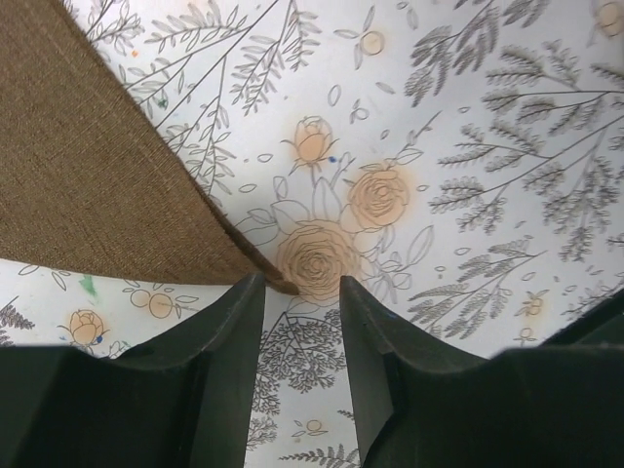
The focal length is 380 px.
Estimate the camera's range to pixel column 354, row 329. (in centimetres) 10.4 centimetres.
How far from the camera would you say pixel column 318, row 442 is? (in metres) 0.206 metres.
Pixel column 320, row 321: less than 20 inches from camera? Yep.
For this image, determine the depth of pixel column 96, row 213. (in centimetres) 16.8 centimetres.
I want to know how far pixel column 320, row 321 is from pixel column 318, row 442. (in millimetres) 72 millimetres.
